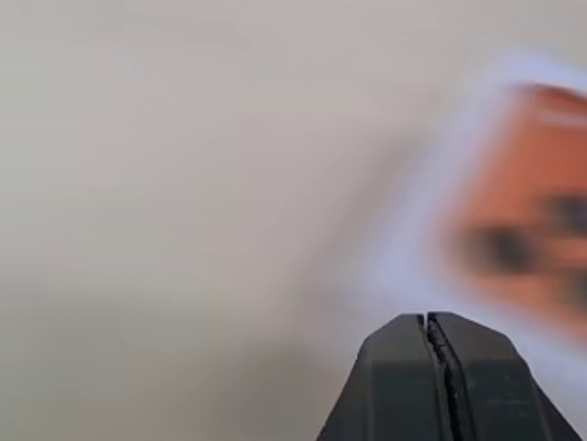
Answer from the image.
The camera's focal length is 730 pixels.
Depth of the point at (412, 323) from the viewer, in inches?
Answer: 3.3 in
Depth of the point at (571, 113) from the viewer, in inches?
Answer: 5.8 in
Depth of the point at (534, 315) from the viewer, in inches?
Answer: 4.5 in
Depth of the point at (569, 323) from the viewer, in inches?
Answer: 4.5 in
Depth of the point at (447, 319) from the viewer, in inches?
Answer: 3.3 in
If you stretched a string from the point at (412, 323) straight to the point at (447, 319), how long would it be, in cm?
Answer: 0.4 cm
